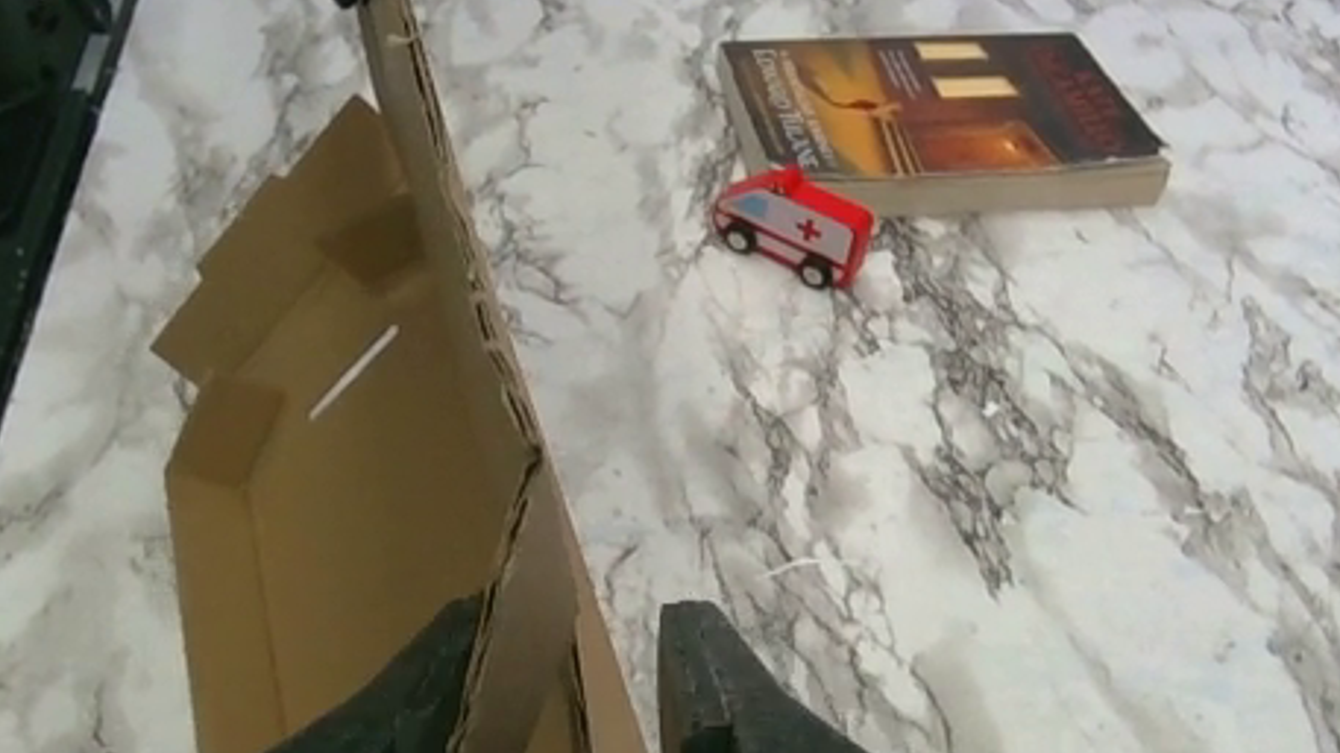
Would you mind estimating how wide the red toy ambulance is? A rough figure will do.
Answer:
4 centimetres
please estimate depth for the dark book
A rough figure will do.
Answer:
56 centimetres
How much length does the red toy ambulance have? A rough figure will do.
Answer:
7 centimetres
Which has the larger depth value, the box or the red toy ambulance?
Answer:
the red toy ambulance
